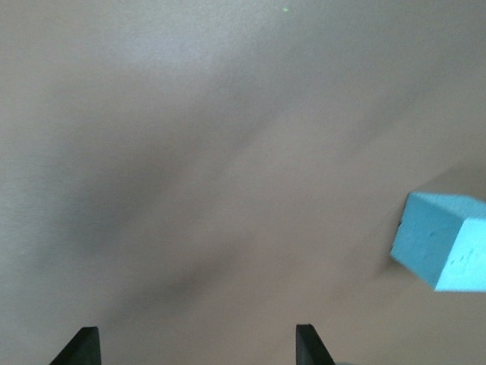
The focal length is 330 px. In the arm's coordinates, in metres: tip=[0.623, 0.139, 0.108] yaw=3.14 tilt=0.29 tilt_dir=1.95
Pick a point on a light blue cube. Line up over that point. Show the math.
Light blue cube: at (447, 241)
Spot straight below the gripper: (190, 231)
Error right in the image: about 0.188 m
Error up in the image: about 0.000 m
Image right, in the arm's axes = (cos(yaw), sin(yaw)) = (cos(3.14), sin(3.14)) = (-1.000, 0.002)
Image up, in the arm's axes = (-sin(yaw), cos(yaw)) = (-0.002, -1.000)
Move = error right * image right + error up * image up = 0.188 * (-1.000, 0.002) + 0.000 * (-0.002, -1.000) = (-0.188, 0.000) m
New position = tip + move = (0.623, 0.139) + (-0.188, 0.000) = (0.435, 0.139) m
Length of the move = sqrt((-0.188)^2 + 0.000^2) = 0.188 m
Lined up before moving (within 0.02 m)? 0.188 >= 0.02, so no
